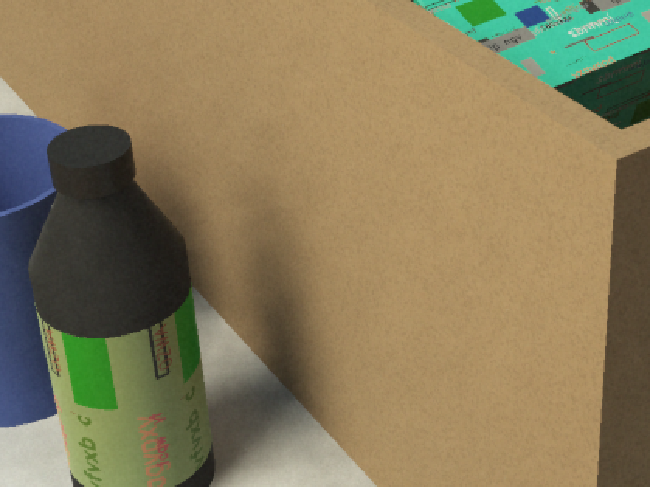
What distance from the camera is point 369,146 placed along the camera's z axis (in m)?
0.489

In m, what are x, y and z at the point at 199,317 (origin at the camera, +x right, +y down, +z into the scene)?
(-0.060, 0.035, 0.688)

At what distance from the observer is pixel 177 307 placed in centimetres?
53.6

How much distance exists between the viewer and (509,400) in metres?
0.464

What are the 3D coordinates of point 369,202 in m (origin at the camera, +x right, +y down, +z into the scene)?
(0.016, -0.014, 0.504)

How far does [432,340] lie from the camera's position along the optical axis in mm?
498

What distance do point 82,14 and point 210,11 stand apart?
6.49 inches

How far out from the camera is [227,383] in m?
0.647

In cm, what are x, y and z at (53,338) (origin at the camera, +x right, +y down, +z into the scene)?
(-10.0, 3.5, 53.5)

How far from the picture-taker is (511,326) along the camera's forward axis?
446 millimetres

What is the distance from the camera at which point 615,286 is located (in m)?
0.393

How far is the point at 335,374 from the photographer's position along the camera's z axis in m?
0.586

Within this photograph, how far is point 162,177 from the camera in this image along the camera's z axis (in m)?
0.695

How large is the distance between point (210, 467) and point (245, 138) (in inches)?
5.32
